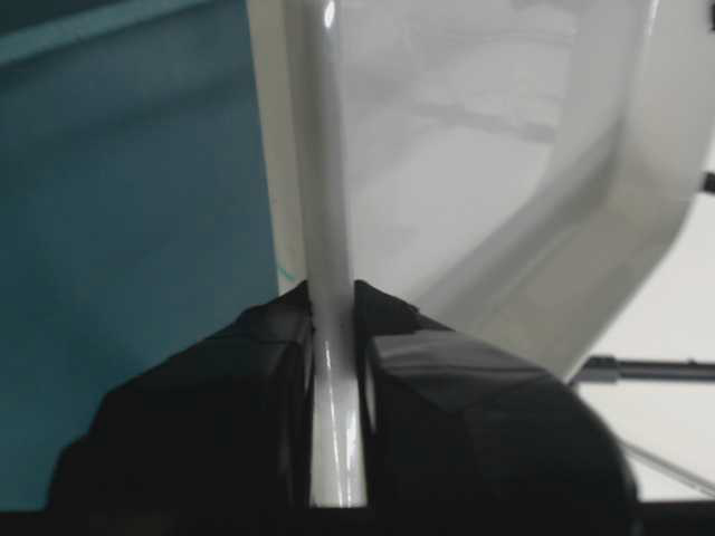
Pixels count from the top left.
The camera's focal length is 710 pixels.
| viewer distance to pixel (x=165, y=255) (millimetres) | 477 |
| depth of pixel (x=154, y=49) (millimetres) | 419 |
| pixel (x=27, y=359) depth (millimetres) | 419 |
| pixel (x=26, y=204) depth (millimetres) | 384 |
